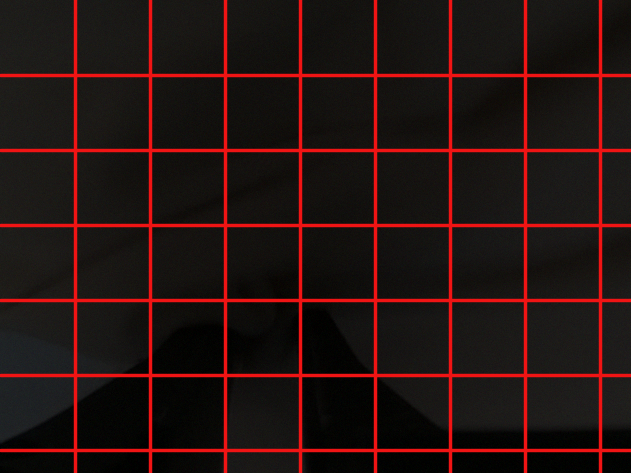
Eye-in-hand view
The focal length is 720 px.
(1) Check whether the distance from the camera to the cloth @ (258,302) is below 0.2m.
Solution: Yes
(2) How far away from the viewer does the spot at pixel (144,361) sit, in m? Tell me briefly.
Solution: I'd estimate 0.116m.
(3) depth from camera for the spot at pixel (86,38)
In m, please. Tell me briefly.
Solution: Approximately 0.113m.
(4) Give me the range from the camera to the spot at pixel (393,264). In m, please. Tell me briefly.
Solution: Estimated at 0.140m.
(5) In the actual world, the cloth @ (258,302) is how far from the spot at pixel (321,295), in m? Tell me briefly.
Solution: roughly 0.013m
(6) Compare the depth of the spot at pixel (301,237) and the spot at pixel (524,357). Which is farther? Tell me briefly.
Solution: That's the spot at pixel (524,357).
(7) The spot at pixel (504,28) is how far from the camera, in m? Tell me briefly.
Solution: 0.113m.
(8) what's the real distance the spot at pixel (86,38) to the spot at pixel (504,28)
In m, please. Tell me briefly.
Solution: Approximately 0.066m.
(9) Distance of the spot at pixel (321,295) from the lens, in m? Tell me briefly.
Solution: Close to 0.146m.
